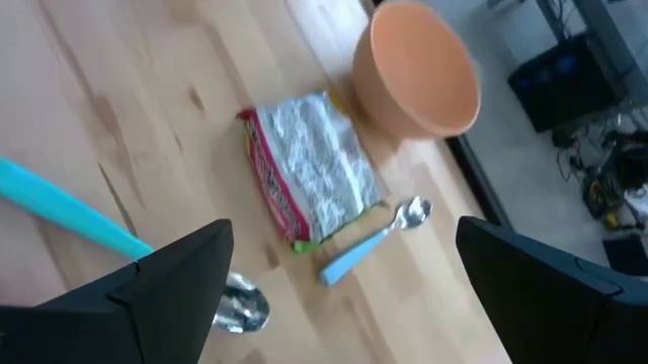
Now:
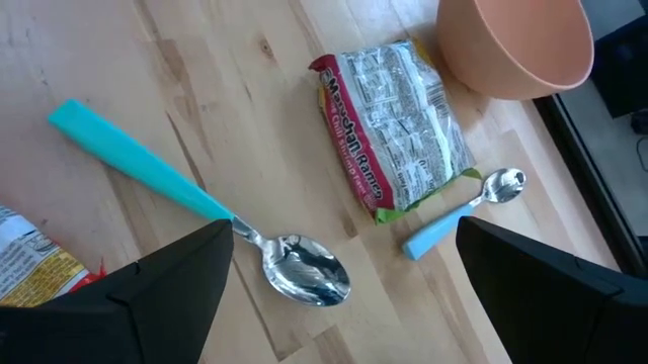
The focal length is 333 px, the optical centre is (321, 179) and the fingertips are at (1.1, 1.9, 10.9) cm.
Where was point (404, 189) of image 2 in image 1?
[318, 224]
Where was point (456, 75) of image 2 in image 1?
[370, 117]
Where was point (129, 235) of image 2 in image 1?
[59, 280]
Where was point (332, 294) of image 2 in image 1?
[250, 321]
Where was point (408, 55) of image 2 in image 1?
[322, 107]
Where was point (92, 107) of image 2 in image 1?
[25, 165]
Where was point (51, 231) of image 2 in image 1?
out of view
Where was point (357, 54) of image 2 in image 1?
[276, 108]
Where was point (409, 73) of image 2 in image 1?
[323, 123]
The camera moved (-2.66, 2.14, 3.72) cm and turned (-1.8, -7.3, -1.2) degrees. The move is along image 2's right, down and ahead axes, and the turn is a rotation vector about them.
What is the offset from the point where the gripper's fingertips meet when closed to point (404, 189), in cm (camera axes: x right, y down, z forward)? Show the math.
In image 1: (318, 224)
Lens distortion: small
Without the rotation = (318, 224) rotated by (1.8, 7.3, 1.2) degrees = (360, 214)
Parallax in x = 360 − 404 = -44 px
Pixels from centre = 360 − 321 = 39 px
Depth = (focal length × move right − pixels from centre × move ahead) ÷ parallax = (333 × (-2.66) − 39 × 3.72) ÷ (-44) = (-885.78 − 145.08) ÷ (-44) = -1030.86 ÷ (-44) = 23.4 cm
Right of the camera = (x − centre x) × depth ÷ focal length = (404 − 321) × 23.4 ÷ 333 = 5.8 cm
Down from the camera = (y − centre y) × depth ÷ focal length = (189 − 179) × 23.4 ÷ 333 = 0.7 cm
Offset = (right, down, depth) − fingertips = (5.8, 0.7, 23.4) − (1.1, 1.9, 10.9) = (4.7, -1.2, 12.5) cm
Between the fingers? no
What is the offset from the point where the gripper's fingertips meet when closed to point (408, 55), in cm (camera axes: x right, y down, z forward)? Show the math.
In image 1: (322, 107)
Lens distortion: small
Without the rotation = (322, 107) rotated by (1.8, 7.3, 1.2) degrees = (366, 96)
Parallax in x = 366 − 408 = -42 px
Pixels from centre = 366 − 321 = 45 px
Depth = (focal length × move right − pixels from centre × move ahead) ÷ parallax = (333 × (-2.66) − 45 × 3.72) ÷ (-42) = (-885.78 − 167.4) ÷ (-42) = -1053.18 ÷ (-42) = 25.1 cm
Right of the camera ≈ 6.6 cm
Down from the camera ≈ -9.5 cm
Offset = (right, down, depth) − fingertips = (6.6, -9.5, 25.1) − (1.1, 1.9, 10.9) = (5.5, -11.4, 14.2) cm
Between the fingers? no
